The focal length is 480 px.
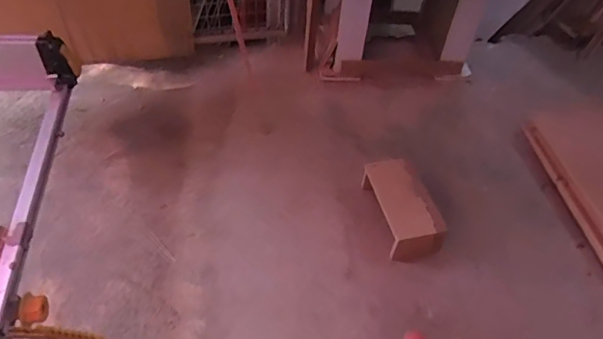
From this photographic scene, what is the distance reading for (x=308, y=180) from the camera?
75.06 inches

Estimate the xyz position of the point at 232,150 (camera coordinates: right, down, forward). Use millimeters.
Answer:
(-289, -80, 2058)

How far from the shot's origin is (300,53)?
2599mm

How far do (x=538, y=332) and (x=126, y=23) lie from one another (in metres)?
2.110

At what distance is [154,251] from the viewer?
5.870 feet

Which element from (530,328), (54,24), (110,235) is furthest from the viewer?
(54,24)

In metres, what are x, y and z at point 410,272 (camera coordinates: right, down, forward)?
(0.392, 0.370, 1.695)

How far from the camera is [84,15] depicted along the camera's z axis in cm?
219.7

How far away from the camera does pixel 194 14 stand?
2.512m

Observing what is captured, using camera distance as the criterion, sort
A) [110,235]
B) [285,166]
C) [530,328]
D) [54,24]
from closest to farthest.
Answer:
[530,328] → [110,235] → [285,166] → [54,24]

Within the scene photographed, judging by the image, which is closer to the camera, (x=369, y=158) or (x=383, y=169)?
(x=383, y=169)

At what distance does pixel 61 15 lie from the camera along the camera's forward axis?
2.167 meters

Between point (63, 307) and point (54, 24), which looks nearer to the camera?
point (63, 307)

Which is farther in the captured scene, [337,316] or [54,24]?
[54,24]

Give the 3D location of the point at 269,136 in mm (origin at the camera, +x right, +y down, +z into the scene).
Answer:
(-137, -141, 2091)

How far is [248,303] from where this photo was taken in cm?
164.1

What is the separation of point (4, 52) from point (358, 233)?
47.79 inches

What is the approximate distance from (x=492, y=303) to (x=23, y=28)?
2.205m

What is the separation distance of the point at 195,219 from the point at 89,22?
3.459 feet

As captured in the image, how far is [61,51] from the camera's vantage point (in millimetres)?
1096

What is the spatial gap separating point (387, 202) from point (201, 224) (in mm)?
718

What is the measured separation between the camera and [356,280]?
1.715 meters

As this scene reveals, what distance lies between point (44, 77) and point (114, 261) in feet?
2.794
